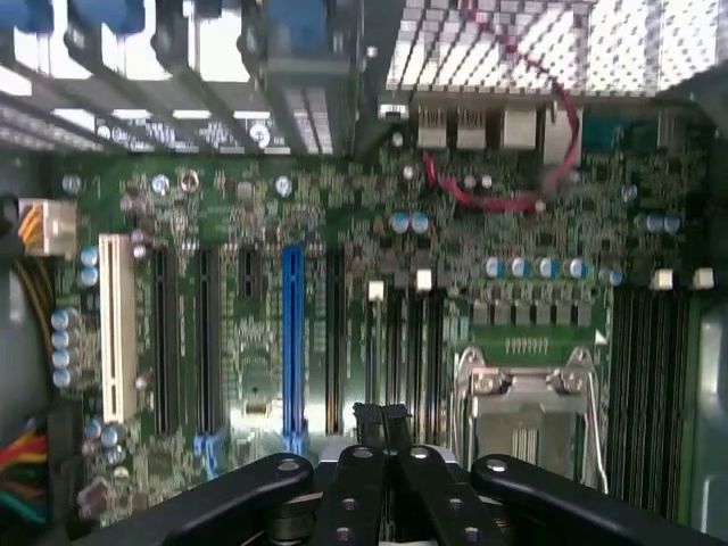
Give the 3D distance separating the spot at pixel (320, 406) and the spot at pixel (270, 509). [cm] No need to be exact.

Best guess: 13 cm.

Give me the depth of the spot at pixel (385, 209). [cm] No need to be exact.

The depth is 22 cm.

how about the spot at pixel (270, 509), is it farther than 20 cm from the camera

no

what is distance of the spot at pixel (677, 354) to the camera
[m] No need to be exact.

About 0.23 m from the camera.

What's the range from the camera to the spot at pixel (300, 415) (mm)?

That's 220 mm.

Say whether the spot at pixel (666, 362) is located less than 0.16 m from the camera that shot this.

no

